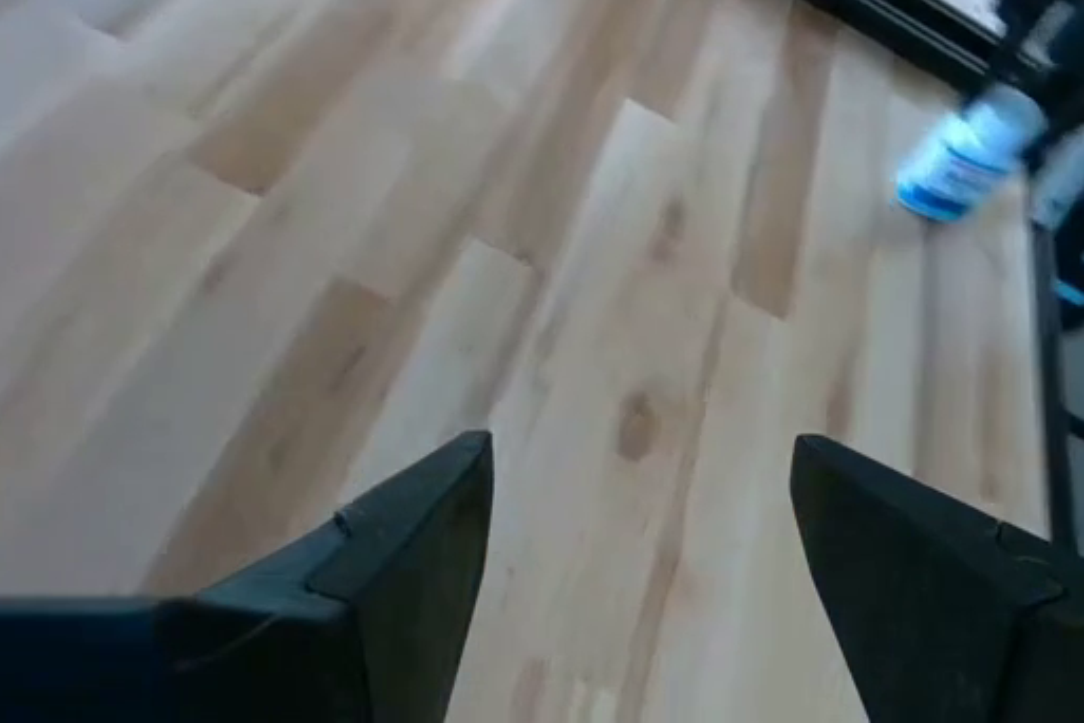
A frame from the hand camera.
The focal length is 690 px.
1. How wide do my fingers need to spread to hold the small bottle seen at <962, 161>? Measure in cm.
About 5.7 centimeters
